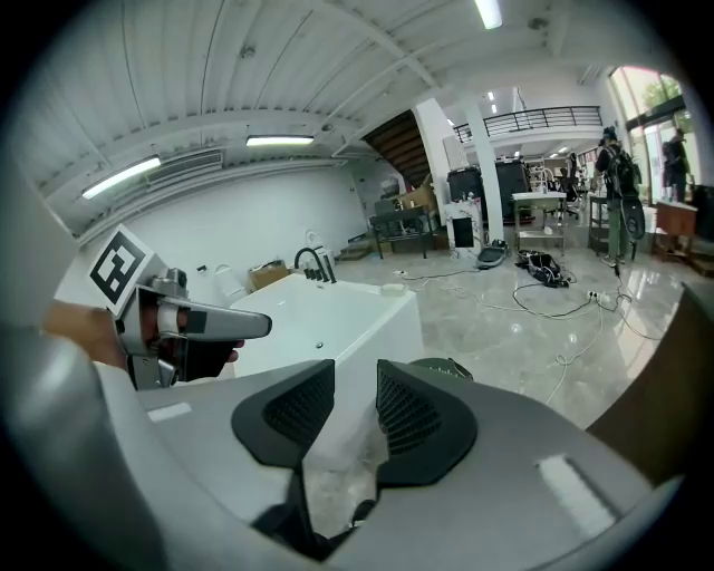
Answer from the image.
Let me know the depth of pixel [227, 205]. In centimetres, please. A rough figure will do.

About 265 centimetres

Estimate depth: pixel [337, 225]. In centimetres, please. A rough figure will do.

About 443 centimetres

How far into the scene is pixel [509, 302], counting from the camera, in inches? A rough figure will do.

About 44 inches

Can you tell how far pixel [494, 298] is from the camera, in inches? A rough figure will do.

About 49 inches

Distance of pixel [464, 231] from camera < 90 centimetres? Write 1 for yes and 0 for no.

0

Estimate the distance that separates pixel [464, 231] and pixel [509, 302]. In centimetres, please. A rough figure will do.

About 128 centimetres

